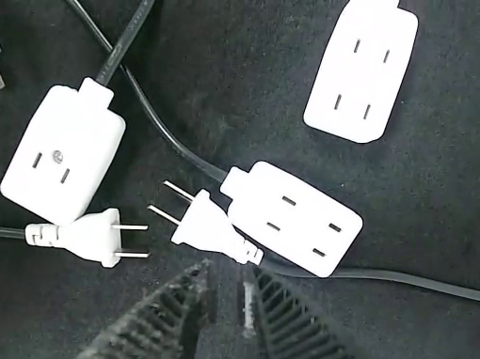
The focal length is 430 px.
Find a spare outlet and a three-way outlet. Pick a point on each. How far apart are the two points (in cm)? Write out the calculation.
Spare outlet: pixel (362, 70), depth ≈ 16.0 cm
Three-way outlet: pixel (298, 218), depth ≈ 16.9 cm
Gap in the image plane ≈ 6.0 cm
Depth gap = 16.9 - 16.0 = 0.9 cm
Straight-line distance = √(gap in the image plane² + depth gap²) = √(6.0² + 0.9²) = 6.1 cm
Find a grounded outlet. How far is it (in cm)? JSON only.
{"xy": [62, 155], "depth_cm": 16.5}
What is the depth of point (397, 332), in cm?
19.4
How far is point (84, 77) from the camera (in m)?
0.177
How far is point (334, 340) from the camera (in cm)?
9.8
